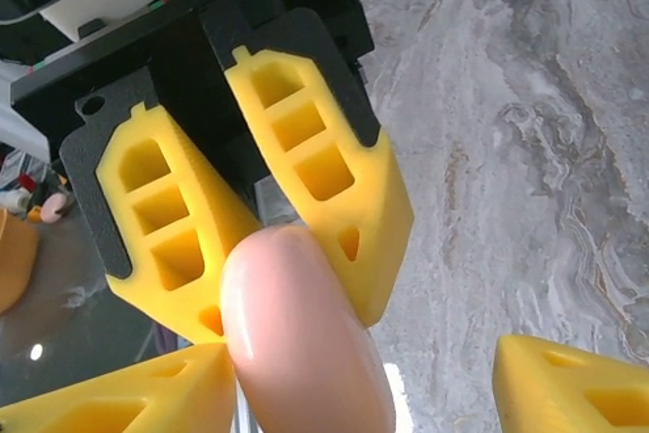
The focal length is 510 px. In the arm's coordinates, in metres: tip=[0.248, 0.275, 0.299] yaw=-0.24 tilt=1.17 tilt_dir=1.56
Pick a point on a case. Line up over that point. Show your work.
Case: at (310, 358)
Spot straight below the gripper: (362, 362)
Gap right in the image ≈ -0.001 m
Gap up in the image ≈ -0.002 m
Image right, in the arm's axes = (cos(yaw), sin(yaw)) = (cos(-0.24), sin(-0.24)) = (0.971, -0.238)
Image up, in the arm's axes = (-sin(yaw), cos(yaw)) = (0.238, 0.971)
Move = gap right * image right + gap up * image up = -0.001 * (0.971, -0.238) + (-0.002) * (0.238, 0.971) = (-0.001, -0.002) m
Target = tip + move = (0.248, 0.275) + (-0.001, -0.002) = (0.247, 0.273) m
Distance to move = sqrt((-0.001)^2 + (-0.002)^2) = 0.002 m
Lined up to begin with (within 0.02 m)? 0.002 < 0.02, so yes
